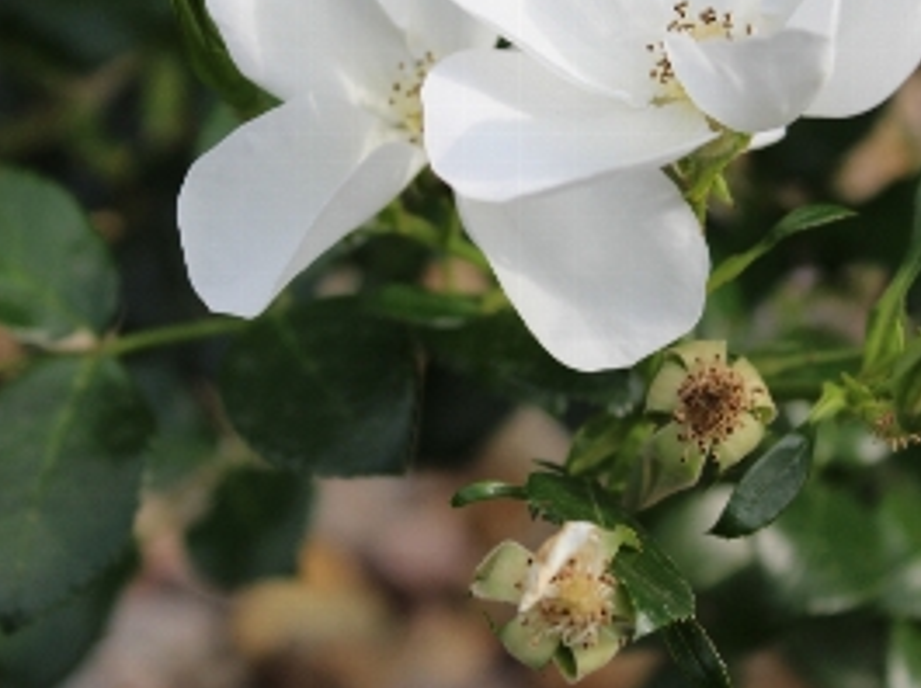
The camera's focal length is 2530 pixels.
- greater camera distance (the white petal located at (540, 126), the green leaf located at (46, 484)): The green leaf.
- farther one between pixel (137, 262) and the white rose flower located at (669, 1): Pixel (137, 262).
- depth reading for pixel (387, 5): 0.273 metres.
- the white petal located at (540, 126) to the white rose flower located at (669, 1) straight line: 0.023 metres.
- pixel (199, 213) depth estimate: 0.256 metres.
